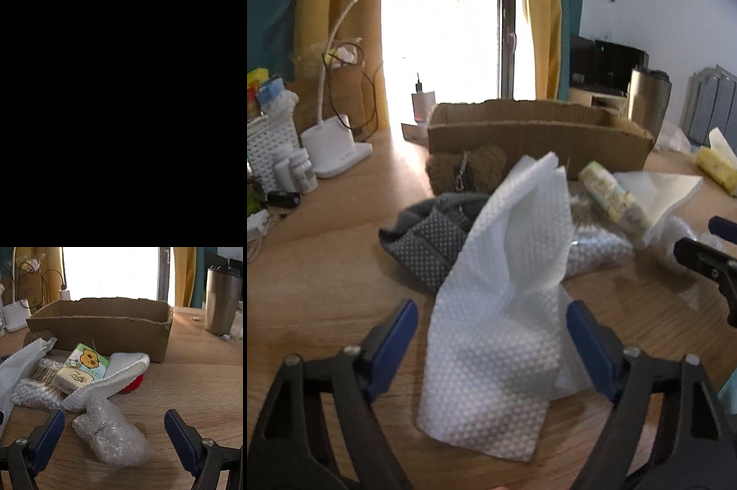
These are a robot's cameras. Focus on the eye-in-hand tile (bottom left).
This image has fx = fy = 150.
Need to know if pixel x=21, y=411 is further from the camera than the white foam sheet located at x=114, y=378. yes
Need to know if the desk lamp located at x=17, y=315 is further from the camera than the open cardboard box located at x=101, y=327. yes
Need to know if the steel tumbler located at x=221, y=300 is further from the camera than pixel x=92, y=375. yes
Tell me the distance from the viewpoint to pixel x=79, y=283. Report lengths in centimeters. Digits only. 111.6
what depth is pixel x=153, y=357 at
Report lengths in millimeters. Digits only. 224
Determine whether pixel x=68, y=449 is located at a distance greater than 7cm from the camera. yes
